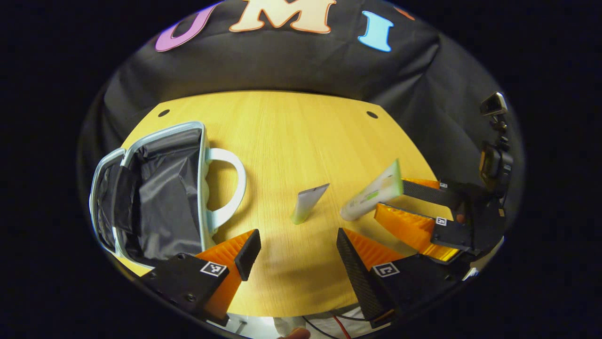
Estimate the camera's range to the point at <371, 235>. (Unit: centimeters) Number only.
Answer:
25.2
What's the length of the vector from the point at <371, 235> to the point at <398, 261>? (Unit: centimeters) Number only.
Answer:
21.8
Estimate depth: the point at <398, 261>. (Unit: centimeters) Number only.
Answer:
6.3
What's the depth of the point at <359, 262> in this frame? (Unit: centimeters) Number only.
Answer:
8.0
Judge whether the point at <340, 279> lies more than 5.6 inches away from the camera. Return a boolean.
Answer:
true
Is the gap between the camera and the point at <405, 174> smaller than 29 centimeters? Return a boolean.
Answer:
false
